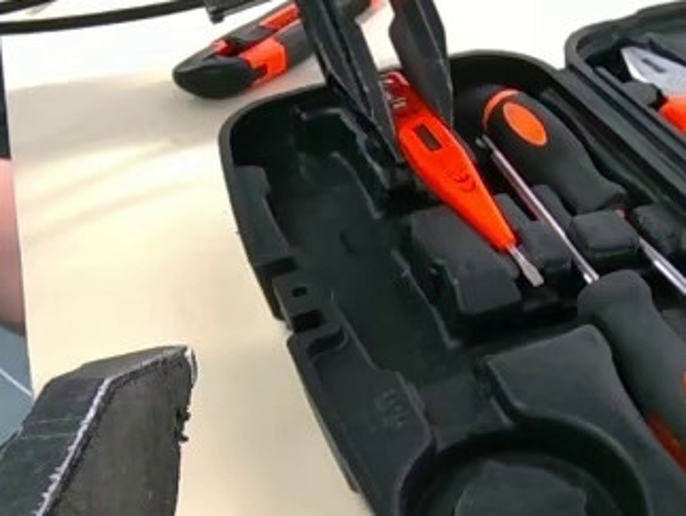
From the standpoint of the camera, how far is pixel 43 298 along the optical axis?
12.04 inches

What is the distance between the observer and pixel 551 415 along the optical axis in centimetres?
21.0

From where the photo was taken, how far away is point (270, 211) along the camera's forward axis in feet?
0.955

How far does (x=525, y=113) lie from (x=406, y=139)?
0.158 ft

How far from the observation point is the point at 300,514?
0.722ft

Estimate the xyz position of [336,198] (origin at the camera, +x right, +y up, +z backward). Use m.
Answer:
(-0.001, 0.022, -0.323)

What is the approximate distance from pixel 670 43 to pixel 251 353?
0.233 meters

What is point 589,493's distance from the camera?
19.8 cm

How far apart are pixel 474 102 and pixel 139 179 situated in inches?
5.62

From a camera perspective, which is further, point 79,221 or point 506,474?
point 79,221

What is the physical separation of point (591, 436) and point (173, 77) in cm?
30.4

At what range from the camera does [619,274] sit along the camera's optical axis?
0.244 m

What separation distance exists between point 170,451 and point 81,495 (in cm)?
2.9

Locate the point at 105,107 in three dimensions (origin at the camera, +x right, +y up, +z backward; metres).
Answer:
(-0.111, 0.070, -0.416)

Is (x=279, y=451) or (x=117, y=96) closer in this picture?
(x=279, y=451)

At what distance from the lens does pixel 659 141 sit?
11.68 inches

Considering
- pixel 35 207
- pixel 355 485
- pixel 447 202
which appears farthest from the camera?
pixel 35 207

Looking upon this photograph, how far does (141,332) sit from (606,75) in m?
0.202

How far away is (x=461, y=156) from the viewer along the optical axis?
0.974 feet

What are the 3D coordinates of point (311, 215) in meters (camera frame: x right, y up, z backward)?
(-0.011, 0.015, -0.315)

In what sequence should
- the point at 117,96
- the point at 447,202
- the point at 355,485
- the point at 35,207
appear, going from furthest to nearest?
the point at 117,96, the point at 35,207, the point at 447,202, the point at 355,485

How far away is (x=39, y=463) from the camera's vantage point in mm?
66

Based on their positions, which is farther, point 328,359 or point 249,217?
point 249,217
